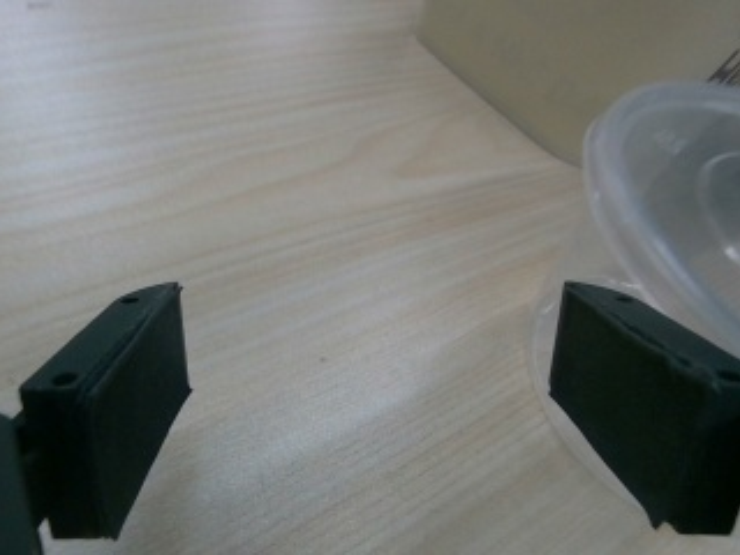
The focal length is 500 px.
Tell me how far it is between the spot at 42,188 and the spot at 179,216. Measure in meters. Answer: Roughly 0.043 meters.
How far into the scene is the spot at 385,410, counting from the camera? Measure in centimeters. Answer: Roughly 13.5 centimeters.
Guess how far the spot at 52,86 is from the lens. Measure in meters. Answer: Roughly 0.181 meters.
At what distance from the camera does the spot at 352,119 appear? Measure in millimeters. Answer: Roughly 217 millimeters.
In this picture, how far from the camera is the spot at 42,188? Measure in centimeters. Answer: Roughly 15.1 centimeters.
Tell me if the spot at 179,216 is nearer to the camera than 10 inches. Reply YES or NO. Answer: YES.
